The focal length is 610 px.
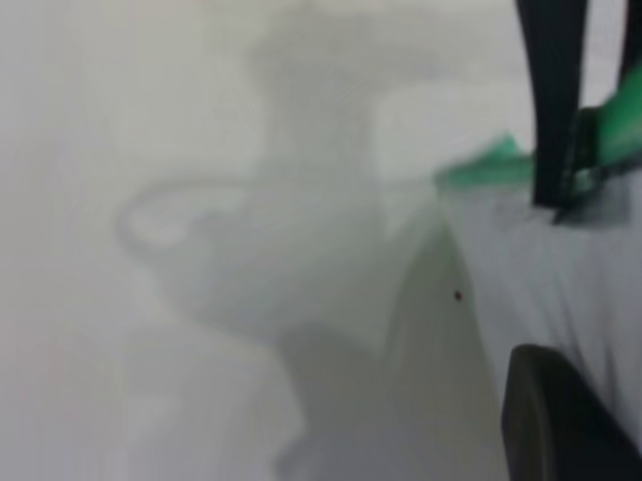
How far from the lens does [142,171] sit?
278mm

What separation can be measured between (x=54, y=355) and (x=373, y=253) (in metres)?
0.138

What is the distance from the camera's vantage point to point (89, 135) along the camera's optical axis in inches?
11.04

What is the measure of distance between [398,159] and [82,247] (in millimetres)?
154

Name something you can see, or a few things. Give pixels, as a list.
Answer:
- bag (542, 281)

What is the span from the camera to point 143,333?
0.243 meters

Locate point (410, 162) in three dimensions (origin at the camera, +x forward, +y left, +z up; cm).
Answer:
(31.1, -4.2, 4.3)

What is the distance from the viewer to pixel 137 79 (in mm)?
300

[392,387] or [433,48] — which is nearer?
[392,387]

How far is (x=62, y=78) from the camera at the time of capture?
29.1cm

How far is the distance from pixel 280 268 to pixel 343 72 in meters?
0.121

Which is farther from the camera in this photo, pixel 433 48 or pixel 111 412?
pixel 433 48

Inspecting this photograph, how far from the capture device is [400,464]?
0.776 ft

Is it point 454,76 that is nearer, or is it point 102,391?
point 102,391

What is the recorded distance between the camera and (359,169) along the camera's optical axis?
30.3 centimetres

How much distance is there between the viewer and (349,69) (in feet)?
1.080

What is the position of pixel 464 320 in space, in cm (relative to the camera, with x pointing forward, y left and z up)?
(27.2, -6.1, -3.2)

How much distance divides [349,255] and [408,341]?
4.7 centimetres
